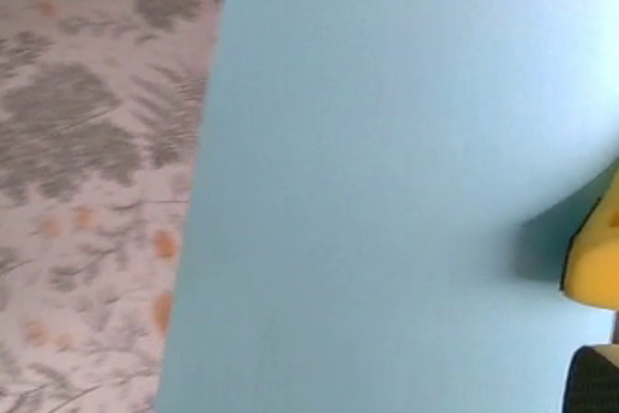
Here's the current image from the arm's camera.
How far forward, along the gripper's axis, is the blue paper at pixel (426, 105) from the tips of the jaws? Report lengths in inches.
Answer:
3
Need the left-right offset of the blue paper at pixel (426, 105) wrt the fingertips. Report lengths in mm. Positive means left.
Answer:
-32
